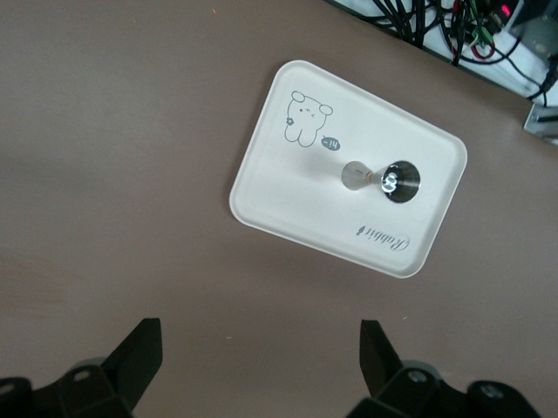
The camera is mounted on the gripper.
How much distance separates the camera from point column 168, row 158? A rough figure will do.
About 42 centimeters
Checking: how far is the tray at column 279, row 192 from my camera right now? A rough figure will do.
About 45 centimeters
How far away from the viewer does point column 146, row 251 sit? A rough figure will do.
About 43 centimeters
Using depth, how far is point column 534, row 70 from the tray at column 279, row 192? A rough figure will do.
About 43 centimeters
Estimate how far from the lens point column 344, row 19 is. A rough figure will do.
About 43 centimeters
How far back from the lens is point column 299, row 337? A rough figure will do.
About 50 centimeters
